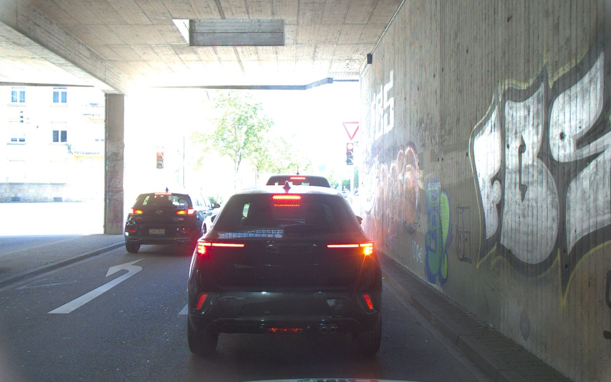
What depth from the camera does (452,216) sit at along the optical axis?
7070 mm

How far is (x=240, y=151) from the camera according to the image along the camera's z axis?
57774 mm

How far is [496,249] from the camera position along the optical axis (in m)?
5.51

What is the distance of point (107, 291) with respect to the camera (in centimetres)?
759

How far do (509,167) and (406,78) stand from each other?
4.81m

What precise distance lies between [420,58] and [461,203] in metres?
3.12

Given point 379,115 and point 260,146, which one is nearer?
point 379,115

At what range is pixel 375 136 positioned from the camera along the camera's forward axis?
13.3 meters

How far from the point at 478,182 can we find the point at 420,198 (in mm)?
2696

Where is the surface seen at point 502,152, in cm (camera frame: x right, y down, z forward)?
(202, -36, 539)

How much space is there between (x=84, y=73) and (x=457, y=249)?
10.1 metres

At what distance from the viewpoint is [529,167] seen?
4.77 meters

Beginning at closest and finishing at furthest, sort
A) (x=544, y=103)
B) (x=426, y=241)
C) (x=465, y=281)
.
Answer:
(x=544, y=103) → (x=465, y=281) → (x=426, y=241)

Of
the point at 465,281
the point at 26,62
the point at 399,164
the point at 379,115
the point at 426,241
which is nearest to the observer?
the point at 465,281

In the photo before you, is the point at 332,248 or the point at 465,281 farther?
the point at 465,281

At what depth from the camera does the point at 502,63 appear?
17.6 ft

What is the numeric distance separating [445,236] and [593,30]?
153 inches

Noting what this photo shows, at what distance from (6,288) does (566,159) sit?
25.0 ft

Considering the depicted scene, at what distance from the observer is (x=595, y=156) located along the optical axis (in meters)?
3.73

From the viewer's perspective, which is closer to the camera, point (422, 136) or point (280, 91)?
point (422, 136)

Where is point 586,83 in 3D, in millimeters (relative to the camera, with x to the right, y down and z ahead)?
(2083, -752, 3882)

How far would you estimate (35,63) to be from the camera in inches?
559

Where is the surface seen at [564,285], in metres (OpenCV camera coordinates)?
(2.07, 0.76, 4.19)
